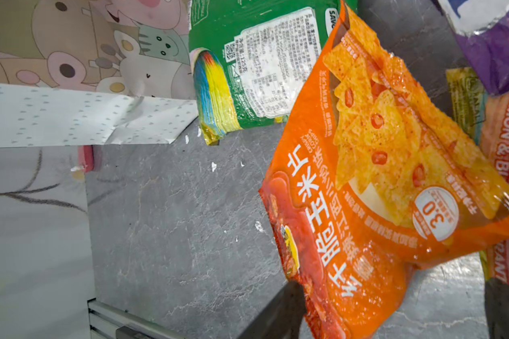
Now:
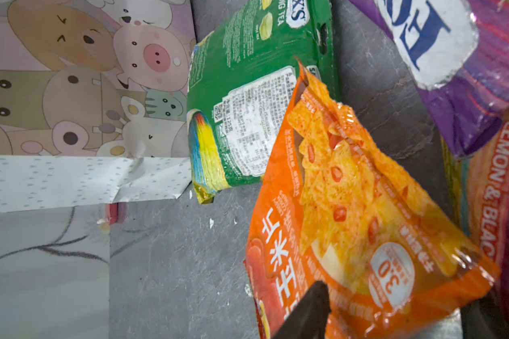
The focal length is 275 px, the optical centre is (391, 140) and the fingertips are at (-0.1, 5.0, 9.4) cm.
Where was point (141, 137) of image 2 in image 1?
[139, 76]
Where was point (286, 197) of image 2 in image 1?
[316, 136]
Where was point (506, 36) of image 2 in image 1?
out of view
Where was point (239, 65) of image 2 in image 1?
[251, 3]
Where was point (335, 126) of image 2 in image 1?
[378, 75]
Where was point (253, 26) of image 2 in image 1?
out of view
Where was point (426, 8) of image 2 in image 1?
out of view
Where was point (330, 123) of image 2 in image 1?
[373, 71]
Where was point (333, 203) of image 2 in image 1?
[371, 147]
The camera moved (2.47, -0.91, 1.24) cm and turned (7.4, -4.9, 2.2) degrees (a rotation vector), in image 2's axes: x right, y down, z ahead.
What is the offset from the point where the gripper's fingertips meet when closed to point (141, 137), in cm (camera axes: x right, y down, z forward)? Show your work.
Match in image 1: (139, 76)
Lens distortion: small
With the camera's turn undone = (139, 76) rotated by (-7.4, 4.9, -2.2) degrees = (182, 124)
Disparity in x = 182 - 141 = 41 px
Pixels from centre = 182 - 391 = -209 px
Depth = (focal length * move right - pixels from centre * move ahead) / disparity = (275 * 2.47 - (-209) * 1.24) / 41 = (679.25 - (-259.16)) / 41 = 938.41 / 41 = 22.9 cm
Right of the camera = (x - centre x) * depth / focal length = (141 - 391) * 22.9 / 275 = -20.8 cm
Down from the camera = (y - centre y) * depth / focal length = (137 - 140) * 22.9 / 275 = -0.2 cm
Offset = (right, down, depth) - fingertips = (-20.8, -0.2, 22.9) - (-0.1, 5.0, 9.4) = (-20.7, -5.2, 13.5) cm
Between the fingers? no
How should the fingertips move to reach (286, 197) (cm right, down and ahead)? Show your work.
Match in image 1: (316, 136)
Lens distortion: small
With the camera's turn undone = (316, 136) rotated by (-7.4, 4.9, -2.2) degrees = (341, 174)
Disparity in x = 341 - 286 = 55 px
Pixels from centre = 341 - 391 = -50 px
Depth = (focal length * move right - pixels from centre * move ahead) / disparity = (275 * 2.47 - (-50) * 1.24) / 55 = (679.25 - (-62)) / 55 = 741.25 / 55 = 13.5 cm
Right of the camera: about -5.2 cm
Down from the camera: about 2.6 cm
Offset = (right, down, depth) - fingertips = (-5.2, 2.6, 13.5) - (-0.1, 5.0, 9.4) = (-5.1, -2.4, 4.1) cm
Between the fingers? no
